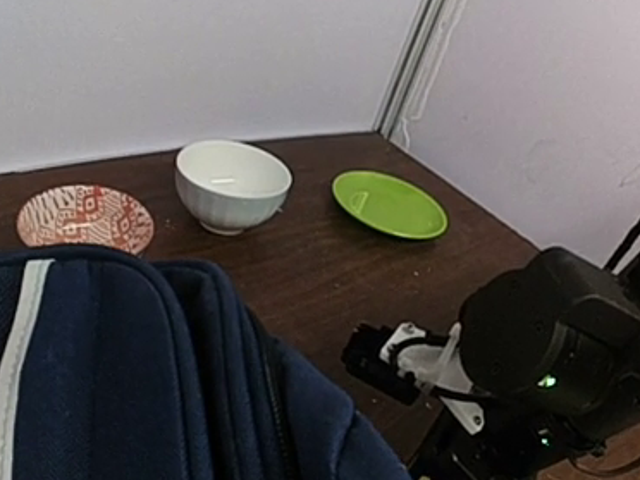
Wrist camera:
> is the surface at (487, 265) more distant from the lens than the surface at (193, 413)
yes
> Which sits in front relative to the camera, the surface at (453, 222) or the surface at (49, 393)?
the surface at (49, 393)
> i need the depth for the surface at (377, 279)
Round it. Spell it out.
sixty-one centimetres
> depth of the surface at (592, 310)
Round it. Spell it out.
twenty-one centimetres
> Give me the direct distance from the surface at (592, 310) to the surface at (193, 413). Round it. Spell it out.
seventeen centimetres
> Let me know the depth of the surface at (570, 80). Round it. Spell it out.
seventy-seven centimetres
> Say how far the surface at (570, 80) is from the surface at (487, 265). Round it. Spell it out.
thirty-two centimetres
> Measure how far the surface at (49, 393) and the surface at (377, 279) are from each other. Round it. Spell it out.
forty-nine centimetres
